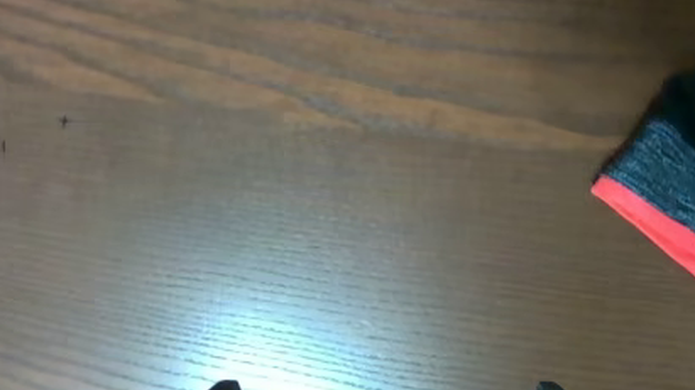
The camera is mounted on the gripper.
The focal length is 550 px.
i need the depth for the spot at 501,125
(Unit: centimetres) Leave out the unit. 28.0
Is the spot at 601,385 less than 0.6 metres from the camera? Yes
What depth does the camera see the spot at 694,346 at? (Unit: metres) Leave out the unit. 0.269
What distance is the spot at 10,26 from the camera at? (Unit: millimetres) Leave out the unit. 314
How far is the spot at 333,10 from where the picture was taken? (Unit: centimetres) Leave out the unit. 29.0
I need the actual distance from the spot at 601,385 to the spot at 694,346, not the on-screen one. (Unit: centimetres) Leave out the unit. 5.2
